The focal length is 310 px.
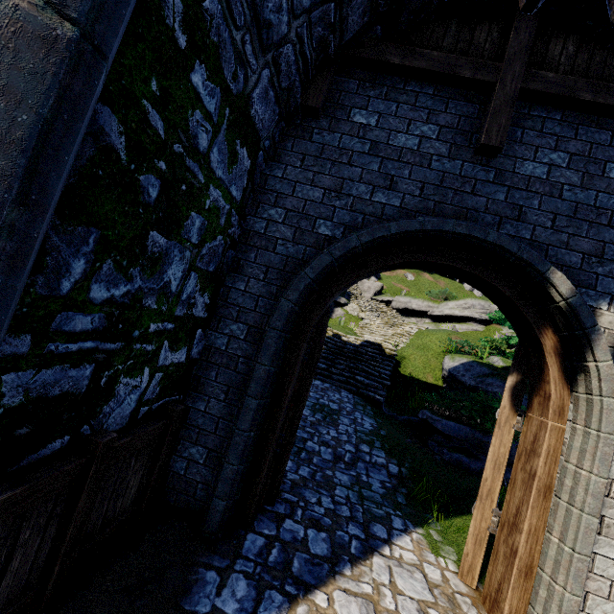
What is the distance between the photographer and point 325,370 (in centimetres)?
1225

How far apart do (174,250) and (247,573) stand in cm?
301

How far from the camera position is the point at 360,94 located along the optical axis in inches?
150

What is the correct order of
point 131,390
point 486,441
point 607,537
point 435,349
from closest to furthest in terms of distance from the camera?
point 131,390 < point 607,537 < point 486,441 < point 435,349

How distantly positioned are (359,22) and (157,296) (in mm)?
3637

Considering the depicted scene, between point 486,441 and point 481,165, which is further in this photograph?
point 486,441

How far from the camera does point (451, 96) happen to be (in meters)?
3.70

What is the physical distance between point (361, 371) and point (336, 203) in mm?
9799

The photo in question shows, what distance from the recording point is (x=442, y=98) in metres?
3.71

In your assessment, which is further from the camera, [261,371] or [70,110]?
[261,371]

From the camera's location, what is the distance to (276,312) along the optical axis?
3.33 m

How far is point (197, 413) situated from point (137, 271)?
2028mm

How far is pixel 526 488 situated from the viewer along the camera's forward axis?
329 cm

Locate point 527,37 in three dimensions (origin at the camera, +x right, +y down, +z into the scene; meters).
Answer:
(2.44, -2.98, 3.40)

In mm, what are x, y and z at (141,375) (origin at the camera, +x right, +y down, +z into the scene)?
(-1399, 580, 2596)

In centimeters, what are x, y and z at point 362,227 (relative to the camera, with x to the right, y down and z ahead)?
(65, -93, 362)

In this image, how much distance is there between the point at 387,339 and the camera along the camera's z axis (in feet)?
59.5

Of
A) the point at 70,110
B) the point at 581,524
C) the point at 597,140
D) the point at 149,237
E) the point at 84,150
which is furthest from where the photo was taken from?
the point at 597,140

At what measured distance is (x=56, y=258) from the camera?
5.15ft

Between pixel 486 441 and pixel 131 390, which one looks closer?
pixel 131 390

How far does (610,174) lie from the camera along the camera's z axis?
11.2 ft

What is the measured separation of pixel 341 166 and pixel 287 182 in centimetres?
68

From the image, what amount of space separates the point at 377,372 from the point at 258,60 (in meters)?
11.5
